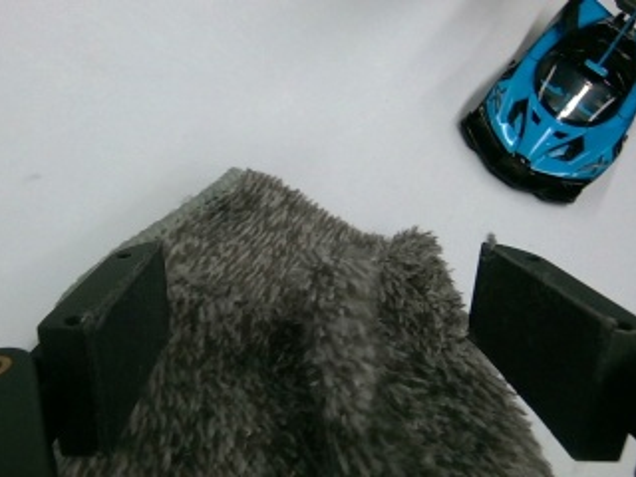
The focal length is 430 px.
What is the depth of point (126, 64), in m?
0.206
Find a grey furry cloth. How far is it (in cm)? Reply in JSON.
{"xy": [324, 378], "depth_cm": 9.3}
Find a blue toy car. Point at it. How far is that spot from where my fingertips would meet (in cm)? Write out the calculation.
Where the fingertips would meet: at (319, 267), depth ≈ 11.4 cm
Blue toy car: at (543, 130), depth ≈ 20.4 cm
Ahead = object depth − fingertip depth = 20.4 − 11.4 = 9.0 cm
Right of the fingertips ≈ 11.5 cm
Down from the fingertips ≈ -5.9 cm
Total distance = √(ahead² + right² + down²) = √(9.0² + 11.5² + (-5.9)²) = 15.7 cm
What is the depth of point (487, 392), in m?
0.111
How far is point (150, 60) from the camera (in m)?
0.210
